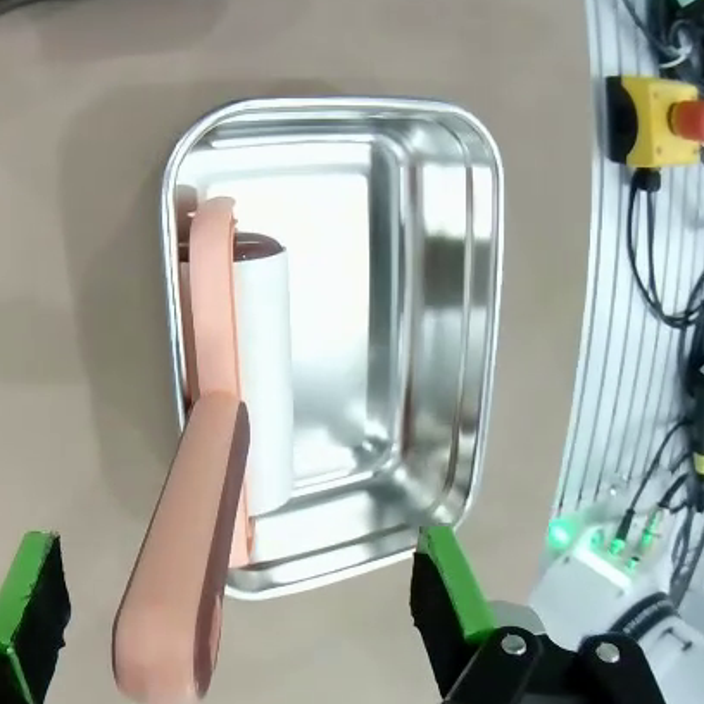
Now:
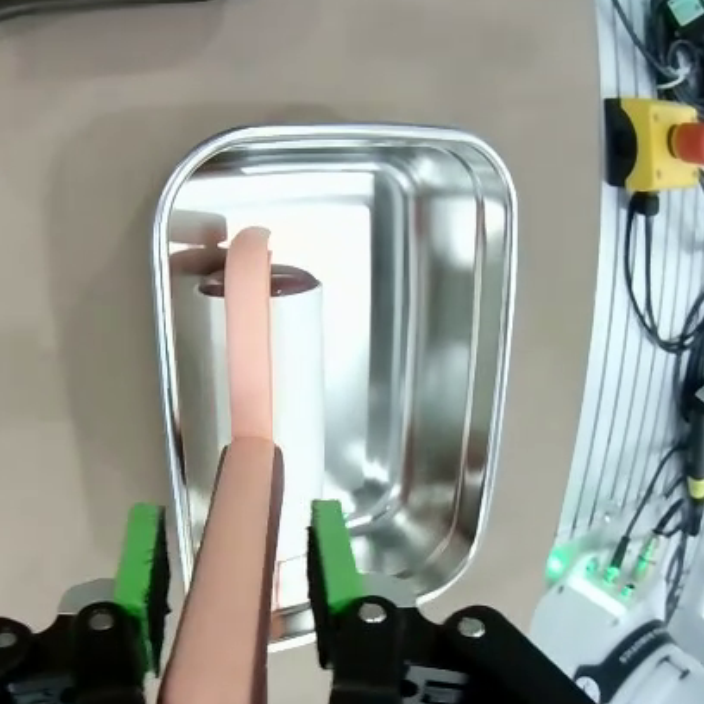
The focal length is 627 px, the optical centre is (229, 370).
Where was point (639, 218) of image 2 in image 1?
[641, 194]
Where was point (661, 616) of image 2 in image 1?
[666, 590]
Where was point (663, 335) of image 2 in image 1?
[667, 310]
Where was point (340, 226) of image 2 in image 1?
[339, 194]
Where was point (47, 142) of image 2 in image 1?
[63, 117]
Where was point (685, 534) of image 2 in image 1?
[692, 510]
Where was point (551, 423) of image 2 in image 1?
[548, 388]
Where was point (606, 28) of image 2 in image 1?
[607, 9]
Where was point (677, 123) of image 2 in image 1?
[676, 101]
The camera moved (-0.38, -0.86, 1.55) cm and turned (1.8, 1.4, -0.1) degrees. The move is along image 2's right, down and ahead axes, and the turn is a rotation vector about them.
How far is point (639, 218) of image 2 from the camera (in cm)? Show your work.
In image 1: (641, 194)
Lens distortion: too large to triangulate
Depth: about 48.9 cm
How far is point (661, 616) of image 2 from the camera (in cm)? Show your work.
In image 1: (666, 590)
Lens distortion: too large to triangulate
Depth: about 53.4 cm
